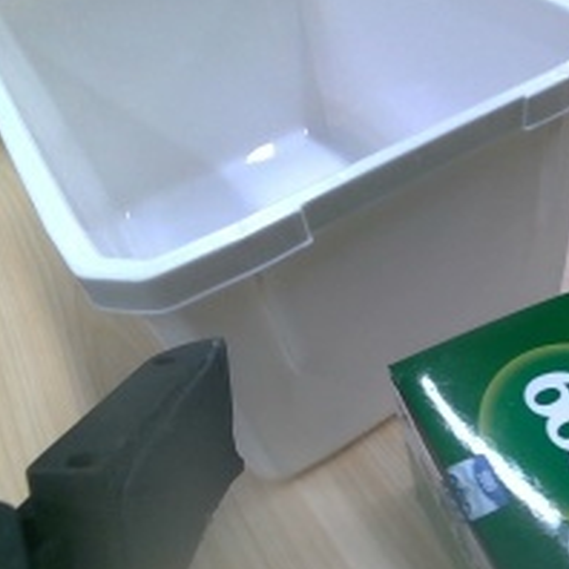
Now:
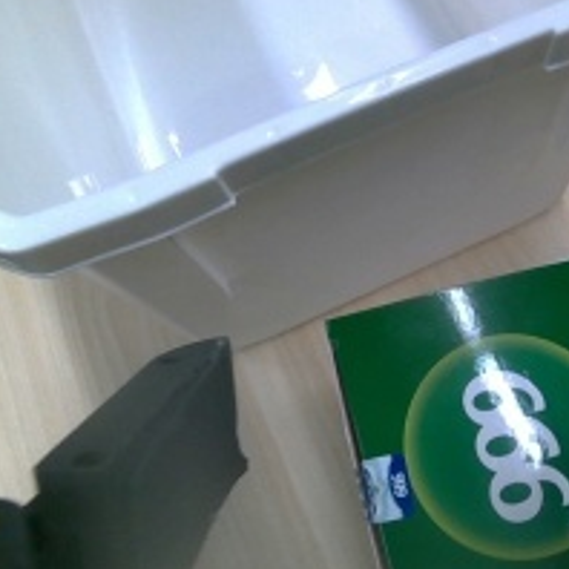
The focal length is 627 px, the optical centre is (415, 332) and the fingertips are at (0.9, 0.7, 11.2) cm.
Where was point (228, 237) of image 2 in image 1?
[299, 300]
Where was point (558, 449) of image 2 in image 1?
out of view
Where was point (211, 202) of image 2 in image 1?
[294, 238]
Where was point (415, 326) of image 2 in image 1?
[468, 352]
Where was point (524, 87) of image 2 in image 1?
[511, 153]
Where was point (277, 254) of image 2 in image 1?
[335, 330]
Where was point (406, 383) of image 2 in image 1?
[472, 397]
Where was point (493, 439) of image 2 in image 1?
[562, 425]
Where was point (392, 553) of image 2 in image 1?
[494, 543]
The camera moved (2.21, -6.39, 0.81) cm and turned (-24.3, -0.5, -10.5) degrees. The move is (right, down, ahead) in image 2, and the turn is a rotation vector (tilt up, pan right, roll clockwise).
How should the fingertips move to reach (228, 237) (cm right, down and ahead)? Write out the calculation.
In image 1: (299, 300)
Lens distortion: small
With the camera's turn undone = (299, 300) rotated by (24.3, 0.5, 10.5) degrees = (325, -13)
Disparity in y = -13 - 237 = -250 px
Pixels from centre = -13 - 332 = -345 px
Depth = (focal length × move down - pixels from centre × move ahead) / disparity = (627 × (-6.39) - (-345) × 0.81) / (-250) = (-4006.53 - (-279.45)) / (-250) = -3727.08 / (-250) = 14.9 cm
Right of the camera = (x - centre x) × depth / focal length = (228 - 415) × 14.9 / 627 = -4.4 cm
Down from the camera = (y - centre y) × depth / focal length = (237 - 332) × 14.9 / 627 = -2.3 cm
Offset = (right, down, depth) - fingertips = (-4.4, -2.3, 14.9) - (0.9, 0.7, 11.2) = (-5.3, -3.0, 3.7) cm
If I closed now, would that point be between the fingertips? no
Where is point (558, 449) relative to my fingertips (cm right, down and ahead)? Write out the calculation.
In image 1: out of view, so can't triangulate
Estimated depth ≈ 15.1 cm
Right of the camera = (x - centre x) × depth / focal length = (558 - 415) × 15.1 / 627 = 3.4 cm
Down from the camera = (y - centre y) × depth / focal length = (449 - 332) × 15.1 / 627 = 2.8 cm
Offset = (right, down, depth) - fingertips = (3.4, 2.8, 15.1) - (0.9, 0.7, 11.2) = (2.5, 2.1, 3.9) cm
If I closed now, would that point be between the fingertips? no
